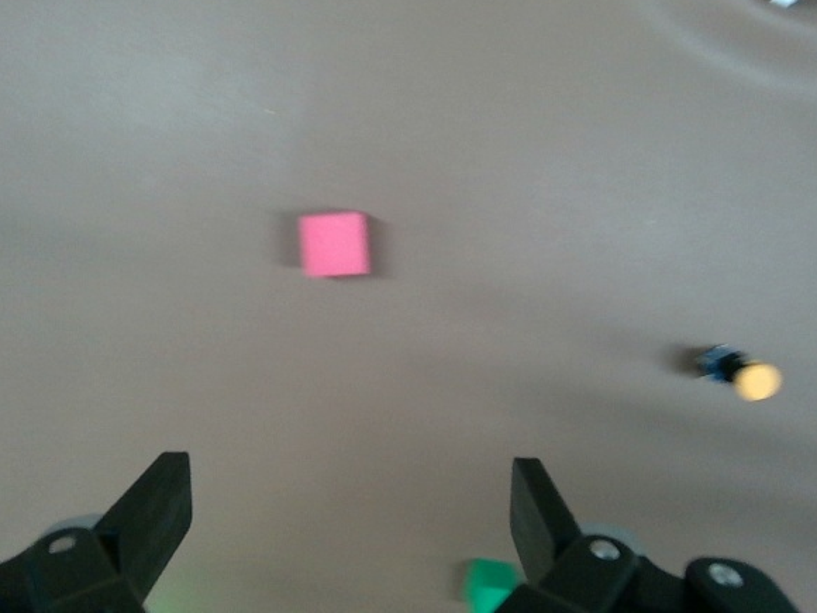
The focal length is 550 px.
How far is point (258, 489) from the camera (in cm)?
64.5
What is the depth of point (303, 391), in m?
0.627
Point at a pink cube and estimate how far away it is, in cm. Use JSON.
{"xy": [333, 238], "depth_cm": 54.1}
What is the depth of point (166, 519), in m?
0.136
